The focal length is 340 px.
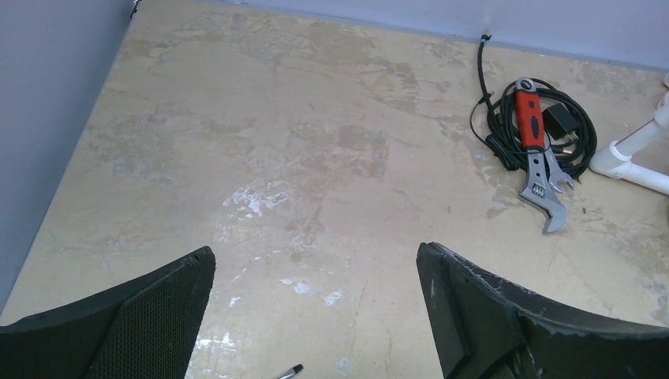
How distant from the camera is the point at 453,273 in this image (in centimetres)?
11.6

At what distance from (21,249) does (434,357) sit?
45.7 cm

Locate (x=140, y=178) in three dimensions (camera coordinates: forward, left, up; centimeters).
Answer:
(40.4, 24.0, 1.6)

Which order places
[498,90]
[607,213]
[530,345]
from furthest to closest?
[498,90]
[607,213]
[530,345]

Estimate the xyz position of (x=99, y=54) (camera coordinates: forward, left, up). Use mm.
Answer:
(468, 336, 192)

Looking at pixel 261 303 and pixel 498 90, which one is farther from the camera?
pixel 498 90

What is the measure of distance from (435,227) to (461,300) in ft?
1.11

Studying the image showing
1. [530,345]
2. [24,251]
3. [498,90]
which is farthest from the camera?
[498,90]

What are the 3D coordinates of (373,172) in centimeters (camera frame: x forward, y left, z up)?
(45.5, -4.5, 2.7)

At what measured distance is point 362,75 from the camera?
528 millimetres

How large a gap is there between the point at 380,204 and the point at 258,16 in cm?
37.3

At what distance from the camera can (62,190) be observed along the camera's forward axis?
0.39 metres

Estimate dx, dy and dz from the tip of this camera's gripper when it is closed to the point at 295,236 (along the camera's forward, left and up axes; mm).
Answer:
(254, 45, -28)

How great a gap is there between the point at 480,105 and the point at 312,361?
17.49 inches

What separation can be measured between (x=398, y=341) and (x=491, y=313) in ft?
1.02

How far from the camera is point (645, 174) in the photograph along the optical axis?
489 mm

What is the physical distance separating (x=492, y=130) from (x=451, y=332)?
46.5 centimetres

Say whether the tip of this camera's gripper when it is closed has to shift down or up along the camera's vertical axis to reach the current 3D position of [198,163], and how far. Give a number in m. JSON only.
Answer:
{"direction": "up", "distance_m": 0.060}

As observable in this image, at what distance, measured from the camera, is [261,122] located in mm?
463

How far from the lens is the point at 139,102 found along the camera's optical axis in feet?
1.47

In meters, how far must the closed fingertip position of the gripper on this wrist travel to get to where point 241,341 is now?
0.25

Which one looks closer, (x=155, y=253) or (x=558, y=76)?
(x=155, y=253)

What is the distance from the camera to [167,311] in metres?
0.10

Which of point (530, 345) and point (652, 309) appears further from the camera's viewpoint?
point (652, 309)

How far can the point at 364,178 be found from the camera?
449mm

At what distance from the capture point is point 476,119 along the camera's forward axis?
523 millimetres

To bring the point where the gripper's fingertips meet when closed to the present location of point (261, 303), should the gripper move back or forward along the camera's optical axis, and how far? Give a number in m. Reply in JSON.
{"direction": "forward", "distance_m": 0.216}
